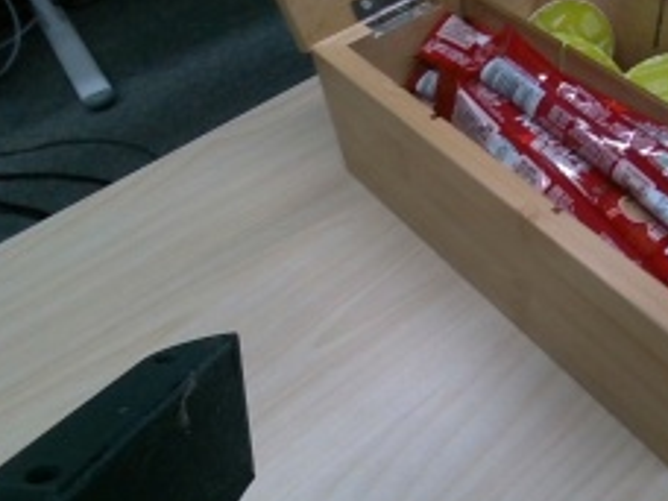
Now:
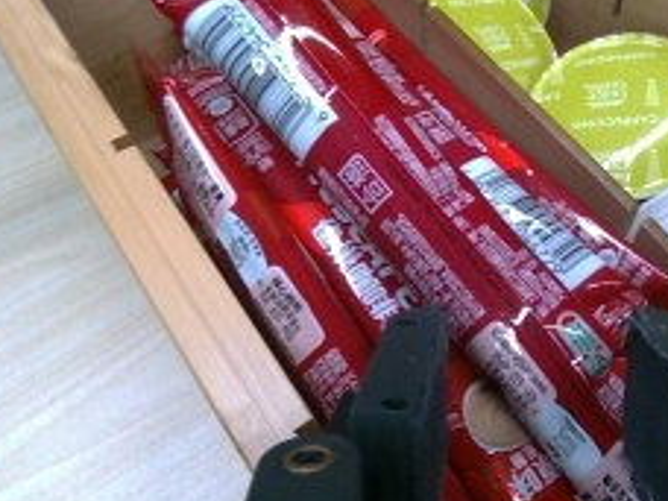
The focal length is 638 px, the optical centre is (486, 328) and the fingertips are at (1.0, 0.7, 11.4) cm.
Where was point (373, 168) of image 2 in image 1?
[562, 110]
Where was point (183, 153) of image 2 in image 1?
[465, 116]
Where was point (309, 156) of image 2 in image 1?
[533, 112]
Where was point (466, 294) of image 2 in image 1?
[608, 151]
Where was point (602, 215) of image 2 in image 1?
out of view
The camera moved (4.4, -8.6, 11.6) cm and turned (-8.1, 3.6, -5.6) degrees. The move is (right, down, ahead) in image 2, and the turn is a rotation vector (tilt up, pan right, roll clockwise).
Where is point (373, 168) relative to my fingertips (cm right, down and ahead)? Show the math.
In image 1: (562, 110)
Lens distortion: small
Without the rotation = (562, 110) rotated by (8.1, -3.6, 5.6) degrees = (551, 13)
Shift in x = 551 − 373 = 178 px
Pixels from centre = 551 − 486 = 65 px
Depth = (focal length × move right − pixels from centre × move ahead) ÷ shift = (638 × 4.4 − 65 × 11.6) ÷ 178 = (2807.2 − 754) ÷ 178 = 2053.2 ÷ 178 = 11.5 cm
Right of the camera = (x − centre x) × depth ÷ focal length = (373 − 486) × 11.5 ÷ 638 = -2.0 cm
Down from the camera = (y − centre y) × depth ÷ focal length = (168 − 328) × 11.5 ÷ 638 = -2.9 cm
From the fingertips = (right, down, depth) − fingertips = (-2.0, -2.9, 11.5) − (1.0, 0.7, 11.4) = (-3.0, -3.6, 0.1) cm
Would the fingertips close on that exact spot? no
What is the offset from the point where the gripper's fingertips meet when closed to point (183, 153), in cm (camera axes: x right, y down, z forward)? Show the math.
In image 1: (465, 116)
Lens distortion: small
Without the rotation = (465, 116) rotated by (8.1, -3.6, 5.6) degrees = (449, 6)
Shift in x = 449 − 183 = 266 px
Pixels from centre = 449 − 486 = -37 px
Depth = (focal length × move right − pixels from centre × move ahead) ÷ shift = (638 × 4.4 − (-37) × 11.6) ÷ 266 = (2807.2 − (-429.2)) ÷ 266 = 3236.4 ÷ 266 = 12.2 cm
Right of the camera = (x − centre x) × depth ÷ focal length = (183 − 486) × 12.2 ÷ 638 = -5.8 cm
Down from the camera = (y − centre y) × depth ÷ focal length = (153 − 328) × 12.2 ÷ 638 = -3.3 cm
From the fingertips = (right, down, depth) − fingertips = (-5.8, -3.3, 12.2) − (1.0, 0.7, 11.4) = (-6.8, -4.0, 0.8) cm
Would the fingertips close on that exact spot? no
